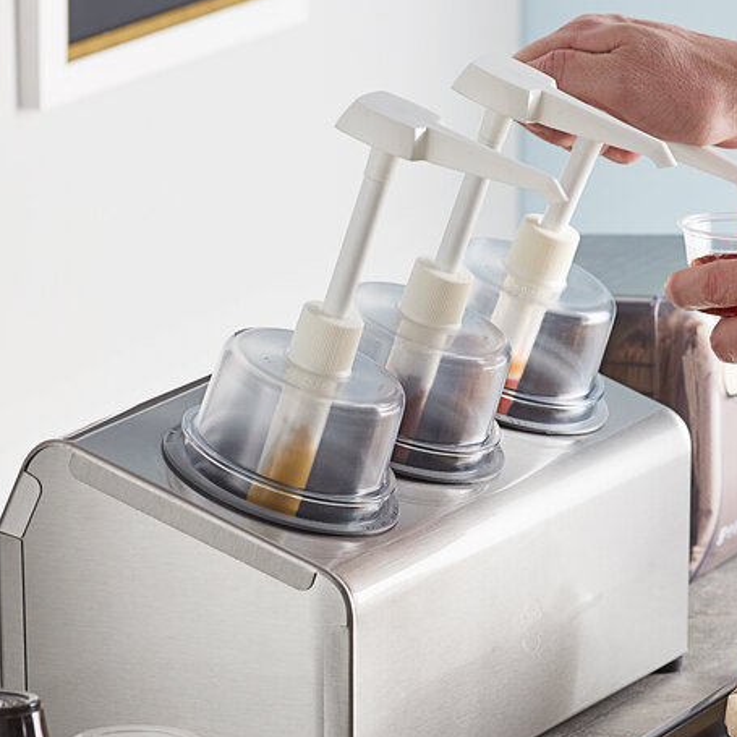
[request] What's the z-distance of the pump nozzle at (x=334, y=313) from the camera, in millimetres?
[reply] 1613mm
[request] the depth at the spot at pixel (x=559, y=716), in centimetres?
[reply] 178.3cm
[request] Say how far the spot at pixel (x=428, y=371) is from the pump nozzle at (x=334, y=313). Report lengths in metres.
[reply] 0.115m
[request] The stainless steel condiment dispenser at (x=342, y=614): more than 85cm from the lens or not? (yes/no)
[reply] yes
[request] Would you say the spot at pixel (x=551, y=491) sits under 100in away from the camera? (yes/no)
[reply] yes
